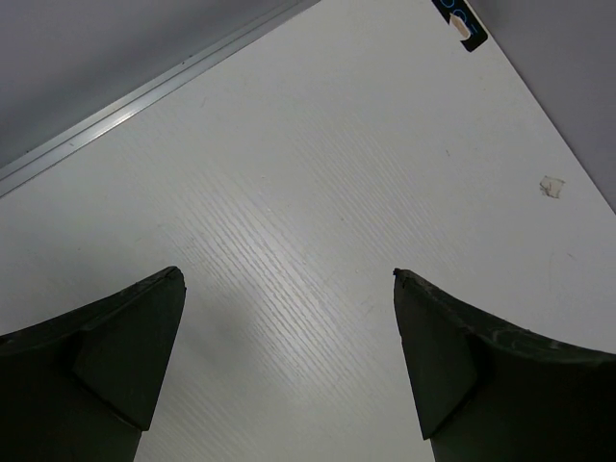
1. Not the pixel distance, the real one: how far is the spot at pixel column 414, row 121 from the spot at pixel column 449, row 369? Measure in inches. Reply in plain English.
Between the spot at pixel column 414, row 121 and the spot at pixel column 449, row 369, the distance is 11.0 in.
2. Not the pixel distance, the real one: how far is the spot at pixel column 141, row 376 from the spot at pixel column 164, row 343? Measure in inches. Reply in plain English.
Between the spot at pixel column 141, row 376 and the spot at pixel column 164, row 343, the distance is 0.7 in.
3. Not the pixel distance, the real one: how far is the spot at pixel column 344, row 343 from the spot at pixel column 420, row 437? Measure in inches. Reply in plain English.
Between the spot at pixel column 344, row 343 and the spot at pixel column 420, row 437, the distance is 3.9 in.
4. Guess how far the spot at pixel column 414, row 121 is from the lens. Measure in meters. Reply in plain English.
The spot at pixel column 414, row 121 appears at a camera distance of 0.330 m.
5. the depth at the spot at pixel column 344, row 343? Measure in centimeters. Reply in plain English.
From the viewpoint of this photo, the spot at pixel column 344, row 343 is 28.6 cm away.
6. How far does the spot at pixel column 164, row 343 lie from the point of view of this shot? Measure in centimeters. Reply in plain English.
The spot at pixel column 164, row 343 has a depth from the camera of 12.8 cm.
